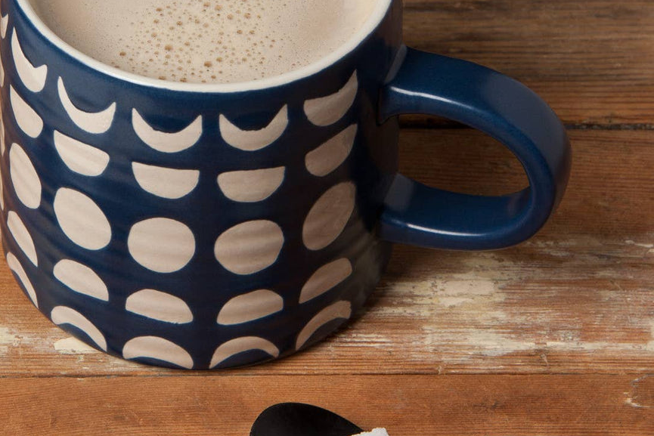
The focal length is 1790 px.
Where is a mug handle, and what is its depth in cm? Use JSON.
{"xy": [495, 122], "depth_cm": 36.4}
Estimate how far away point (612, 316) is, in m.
0.42
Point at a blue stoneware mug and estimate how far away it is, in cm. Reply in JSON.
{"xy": [235, 161], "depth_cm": 35.7}
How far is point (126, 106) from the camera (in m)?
0.35
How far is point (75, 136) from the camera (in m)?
0.36
